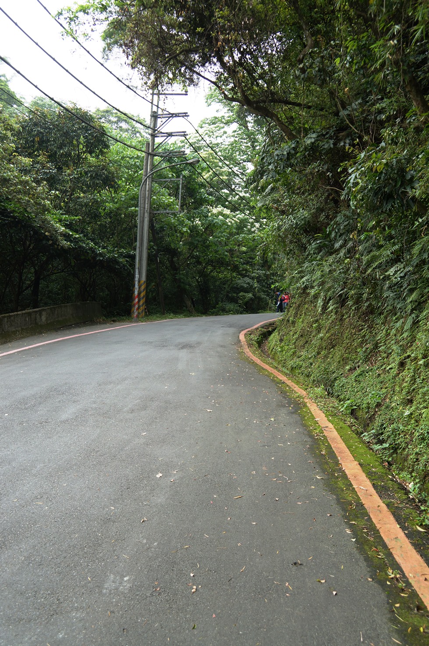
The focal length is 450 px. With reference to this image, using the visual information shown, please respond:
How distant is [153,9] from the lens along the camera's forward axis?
344 inches

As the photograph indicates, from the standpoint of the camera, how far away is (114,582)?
2.54 meters

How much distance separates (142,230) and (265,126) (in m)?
9.94

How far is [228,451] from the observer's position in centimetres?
446

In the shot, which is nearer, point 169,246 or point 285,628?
point 285,628

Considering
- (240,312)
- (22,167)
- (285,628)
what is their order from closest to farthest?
(285,628)
(22,167)
(240,312)

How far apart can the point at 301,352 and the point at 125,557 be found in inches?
274

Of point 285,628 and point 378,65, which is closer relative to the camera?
point 285,628

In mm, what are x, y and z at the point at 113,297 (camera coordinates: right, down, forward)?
(-5425, -1356, 24391)

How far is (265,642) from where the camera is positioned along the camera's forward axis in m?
2.16

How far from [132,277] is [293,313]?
45.4ft

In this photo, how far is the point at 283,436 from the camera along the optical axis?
501 centimetres

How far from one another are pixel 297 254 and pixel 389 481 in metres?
7.93

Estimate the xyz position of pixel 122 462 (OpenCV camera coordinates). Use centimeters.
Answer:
(-84, 126, 410)

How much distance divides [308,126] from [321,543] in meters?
8.84

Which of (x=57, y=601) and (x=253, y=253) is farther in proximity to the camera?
(x=253, y=253)

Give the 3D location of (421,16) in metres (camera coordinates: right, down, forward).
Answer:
(1.79, -2.65, 3.91)

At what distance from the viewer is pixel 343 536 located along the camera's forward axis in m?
3.07

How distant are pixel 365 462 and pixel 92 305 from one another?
50.9 ft

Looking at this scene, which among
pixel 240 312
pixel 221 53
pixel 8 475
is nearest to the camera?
pixel 8 475

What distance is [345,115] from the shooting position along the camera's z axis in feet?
24.9

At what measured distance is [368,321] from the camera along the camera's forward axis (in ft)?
23.5

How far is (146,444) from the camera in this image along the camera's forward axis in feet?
14.9
